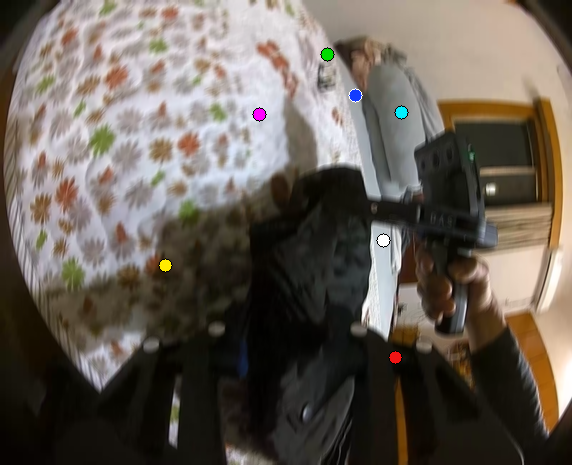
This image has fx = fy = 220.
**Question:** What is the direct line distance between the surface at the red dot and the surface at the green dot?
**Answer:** 26.7 inches

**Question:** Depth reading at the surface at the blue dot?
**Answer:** 32.8 inches

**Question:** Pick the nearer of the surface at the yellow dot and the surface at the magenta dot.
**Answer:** The surface at the yellow dot

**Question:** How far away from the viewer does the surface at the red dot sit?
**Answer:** 2.5 inches

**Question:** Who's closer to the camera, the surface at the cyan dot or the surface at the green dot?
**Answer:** The surface at the green dot

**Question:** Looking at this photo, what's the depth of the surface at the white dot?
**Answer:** 42.1 inches

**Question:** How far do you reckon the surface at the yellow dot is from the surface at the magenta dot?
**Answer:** 5.3 inches

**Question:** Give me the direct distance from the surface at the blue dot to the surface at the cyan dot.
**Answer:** 10.2 inches

